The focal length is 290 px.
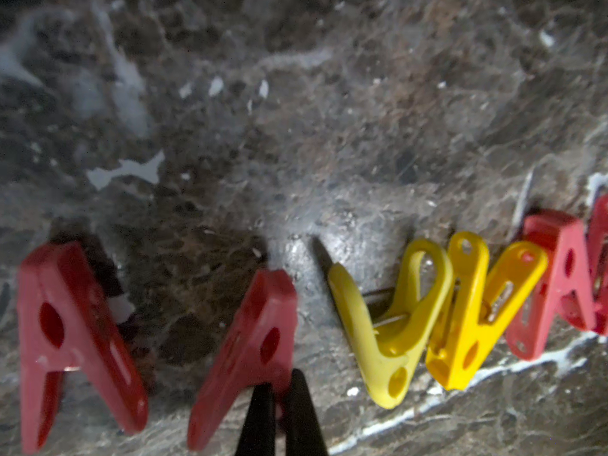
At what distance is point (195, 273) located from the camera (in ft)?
0.265

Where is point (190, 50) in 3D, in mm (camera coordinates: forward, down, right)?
(63, -38, -26)

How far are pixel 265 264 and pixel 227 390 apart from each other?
3.3 cm

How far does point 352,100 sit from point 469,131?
4.1cm

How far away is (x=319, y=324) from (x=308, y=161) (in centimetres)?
5.3

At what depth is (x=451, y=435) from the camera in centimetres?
14.7

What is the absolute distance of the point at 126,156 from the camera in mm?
66

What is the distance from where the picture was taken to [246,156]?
7.5 cm

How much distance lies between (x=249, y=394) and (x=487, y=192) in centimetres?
10.4

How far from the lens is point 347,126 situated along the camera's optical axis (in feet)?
0.265

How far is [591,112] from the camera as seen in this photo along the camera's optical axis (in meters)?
0.106

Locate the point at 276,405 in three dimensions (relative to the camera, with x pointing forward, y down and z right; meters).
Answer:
(0.084, 0.047, -0.008)

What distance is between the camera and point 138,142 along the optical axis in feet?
0.215

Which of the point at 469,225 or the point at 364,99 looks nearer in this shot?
the point at 364,99

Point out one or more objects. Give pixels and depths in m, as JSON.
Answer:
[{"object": "red clothespin", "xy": [248, 347], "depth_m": 0.073}]

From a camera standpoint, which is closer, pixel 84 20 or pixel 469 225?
pixel 84 20

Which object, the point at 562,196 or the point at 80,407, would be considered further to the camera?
the point at 562,196

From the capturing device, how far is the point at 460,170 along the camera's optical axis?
9.7 cm
